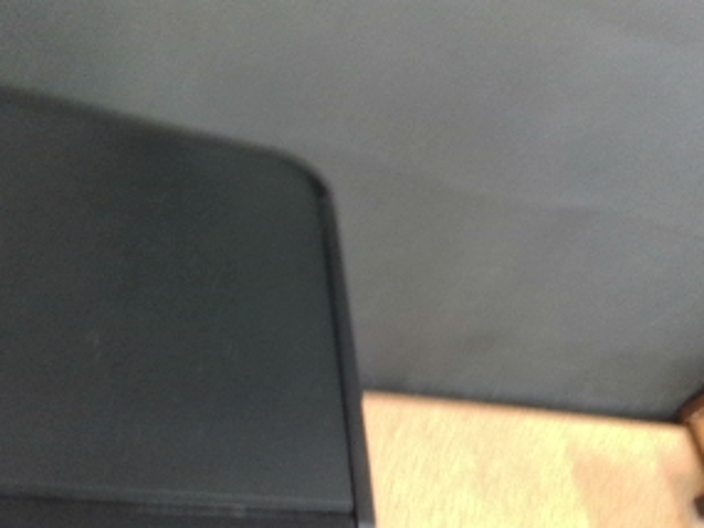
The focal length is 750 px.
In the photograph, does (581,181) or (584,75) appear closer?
(584,75)

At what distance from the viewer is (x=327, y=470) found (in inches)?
7.08

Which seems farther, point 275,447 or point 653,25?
point 653,25

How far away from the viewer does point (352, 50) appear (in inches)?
15.92

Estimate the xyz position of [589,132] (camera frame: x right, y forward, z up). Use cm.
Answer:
(14.9, 47.4, 8.3)

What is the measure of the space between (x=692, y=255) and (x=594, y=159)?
0.493 feet

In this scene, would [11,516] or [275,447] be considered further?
[275,447]

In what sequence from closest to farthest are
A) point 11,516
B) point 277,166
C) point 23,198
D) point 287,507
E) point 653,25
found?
1. point 11,516
2. point 287,507
3. point 23,198
4. point 277,166
5. point 653,25

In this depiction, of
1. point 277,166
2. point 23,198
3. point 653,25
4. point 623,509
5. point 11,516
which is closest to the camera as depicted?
point 11,516

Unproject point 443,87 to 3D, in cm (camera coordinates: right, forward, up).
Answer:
(5.2, 42.9, 10.0)

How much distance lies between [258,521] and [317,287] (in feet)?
0.238

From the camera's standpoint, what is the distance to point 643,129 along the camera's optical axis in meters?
0.486

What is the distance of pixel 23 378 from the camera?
16.6cm

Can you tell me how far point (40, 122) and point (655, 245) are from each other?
1.544 ft

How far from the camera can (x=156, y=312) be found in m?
0.191

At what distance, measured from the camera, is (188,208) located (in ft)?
0.718

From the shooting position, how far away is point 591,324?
61.5 centimetres

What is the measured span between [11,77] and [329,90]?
15.7 cm

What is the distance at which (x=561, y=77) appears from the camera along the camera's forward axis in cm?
44.0

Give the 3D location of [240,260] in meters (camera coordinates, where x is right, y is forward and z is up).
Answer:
(-0.031, 0.213, 0.001)

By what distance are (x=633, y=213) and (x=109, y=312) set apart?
44.1cm

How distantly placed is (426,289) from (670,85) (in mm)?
206

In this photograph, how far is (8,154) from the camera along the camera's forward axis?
0.676ft
